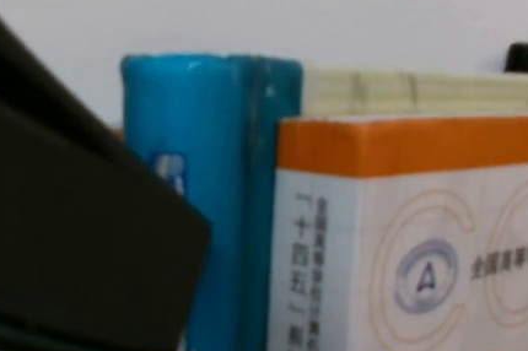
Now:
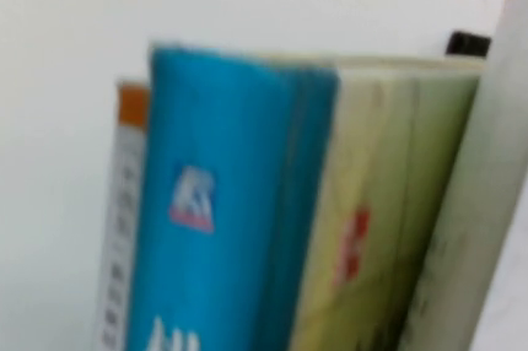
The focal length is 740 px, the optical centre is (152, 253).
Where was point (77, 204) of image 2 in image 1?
hidden
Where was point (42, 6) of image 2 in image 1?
[81, 52]
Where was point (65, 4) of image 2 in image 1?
[103, 47]
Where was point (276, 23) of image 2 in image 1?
[324, 38]
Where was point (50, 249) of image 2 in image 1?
hidden
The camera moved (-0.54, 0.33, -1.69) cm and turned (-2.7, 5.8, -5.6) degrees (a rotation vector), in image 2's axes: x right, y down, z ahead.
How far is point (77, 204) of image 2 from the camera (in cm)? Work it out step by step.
In image 1: hidden, so can't triangulate
Estimated depth ≈ 37.3 cm
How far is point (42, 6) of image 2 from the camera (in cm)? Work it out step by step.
In image 1: (81, 52)
Lens distortion: small
With the camera's turn undone = (81, 52) rotated by (2.7, -5.8, 5.6) degrees = (25, 1)
Shift in x = 25 − 42 = -17 px
Pixels from centre = 25 − 152 = -127 px
Depth = (focal length × move right − pixels from centre × move ahead) ÷ shift = (740 × (-0.54) − (-127) × (-1.69)) ÷ (-17) = (-399.6 − 214.63) ÷ (-17) = -614.23 ÷ (-17) = 36.1 cm
